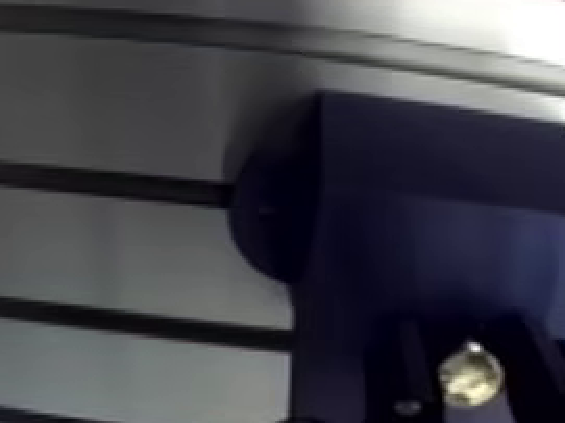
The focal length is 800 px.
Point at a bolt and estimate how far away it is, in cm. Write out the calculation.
Position in the image: (468, 369)
Edge pixels: (471, 342), (471, 407)
Apparent size = 407 - 342 = 65 px
True size ≈ 1.5 cm
Depth = focal length · true size / apparent size = 800 · 1.5 / 65 = 18.5 cm
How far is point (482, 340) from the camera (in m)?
0.177
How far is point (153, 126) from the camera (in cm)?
22.7
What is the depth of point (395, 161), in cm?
17.9
